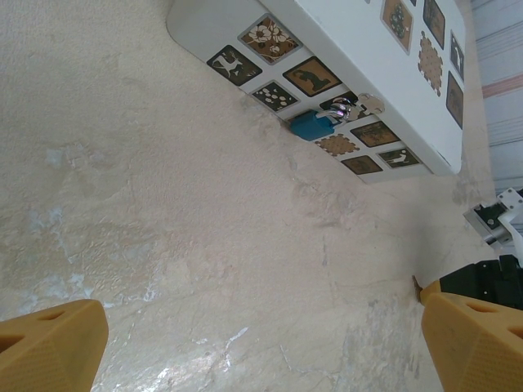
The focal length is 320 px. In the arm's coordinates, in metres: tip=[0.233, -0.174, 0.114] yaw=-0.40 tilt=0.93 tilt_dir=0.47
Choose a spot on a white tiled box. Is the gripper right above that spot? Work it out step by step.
White tiled box: pixel (295, 53)
Spot straight below the gripper: (138, 289)
Offset right in the picture ≈ 0.058 m
Offset up in the picture ≈ 0.133 m
Picture right, in the arm's axes = (cos(yaw), sin(yaw)) = (cos(-0.40), sin(-0.40)) = (0.921, -0.389)
Picture up, in the arm's axes = (-sin(yaw), cos(yaw)) = (0.389, 0.921)
Move = offset right × picture right + offset up × picture up = 0.058 × (0.921, -0.389) + 0.133 × (0.389, 0.921) = (0.105, 0.100) m
Goal = tip + move = (0.233, -0.174) + (0.105, 0.100) = (0.338, -0.074) m
Length of the move = √(0.105² + 0.100²) = 0.145 m
Lined up (within 0.02 m)? 0.145 ≥ 0.02, so no
